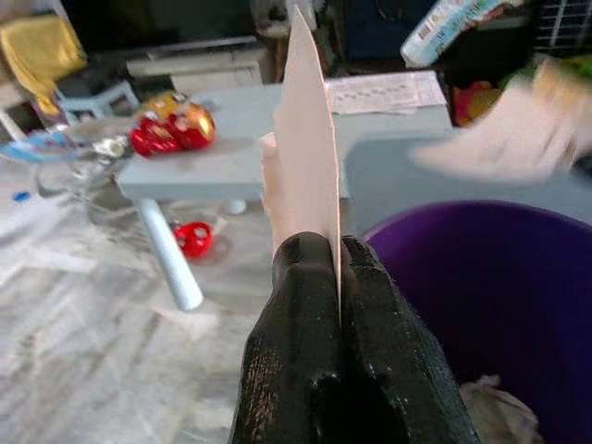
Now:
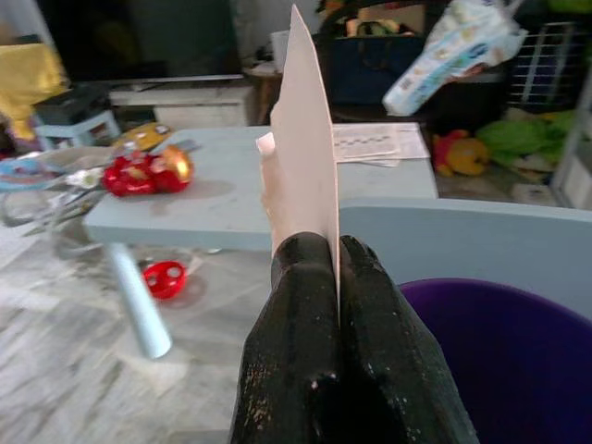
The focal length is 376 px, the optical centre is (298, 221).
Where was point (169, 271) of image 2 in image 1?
[197, 232]
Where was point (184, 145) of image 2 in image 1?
[204, 106]
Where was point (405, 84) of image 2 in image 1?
[422, 33]
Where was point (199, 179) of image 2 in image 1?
[221, 137]
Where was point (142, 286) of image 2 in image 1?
[173, 242]
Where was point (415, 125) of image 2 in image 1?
[433, 73]
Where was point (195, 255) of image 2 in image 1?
[220, 217]
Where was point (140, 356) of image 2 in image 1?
[174, 309]
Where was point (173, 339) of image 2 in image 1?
[204, 292]
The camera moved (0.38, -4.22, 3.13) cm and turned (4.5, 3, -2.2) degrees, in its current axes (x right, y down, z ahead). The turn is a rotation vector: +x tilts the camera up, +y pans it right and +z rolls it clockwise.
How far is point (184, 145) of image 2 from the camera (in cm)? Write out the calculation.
Match in image 1: (204, 106)
Lens distortion: small
Corrected for the turn = (204, 106) rotated by (-4.5, -3, 2.2) degrees = (189, 132)
Shift in y = 132 - 145 = -13 px
Pixels from centre = 132 - 221 = -89 px
Depth = (focal length * move down - pixels from centre * move ahead) / shift = (376 * (-4.22) - (-89) * 3.13) / (-13) = (-1586.72 - (-278.57)) / (-13) = -1308.15 / (-13) = 100.6 cm
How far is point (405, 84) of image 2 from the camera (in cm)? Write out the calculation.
Match in image 1: (422, 33)
Lens distortion: small
Corrected for the turn = (422, 33) rotated by (-4.5, -3, 2.2) degrees = (403, 75)
Shift in y = 75 - 84 = -9 px, too small to triangulate
Depth ≈ 116.6 cm
